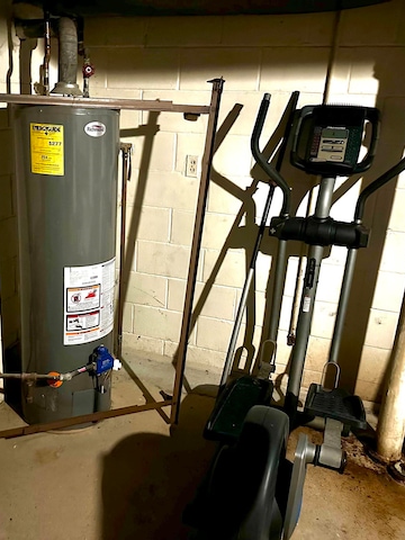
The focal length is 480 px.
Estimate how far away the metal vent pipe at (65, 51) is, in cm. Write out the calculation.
Edge pixels: (66, 17), (66, 96)
True size ≈ 30.0 cm
Apparent size = 96 - 17 = 79 px
Distance = focal length * true size / apparent size = 480 * 30.0 / 79 = 182.3 cm
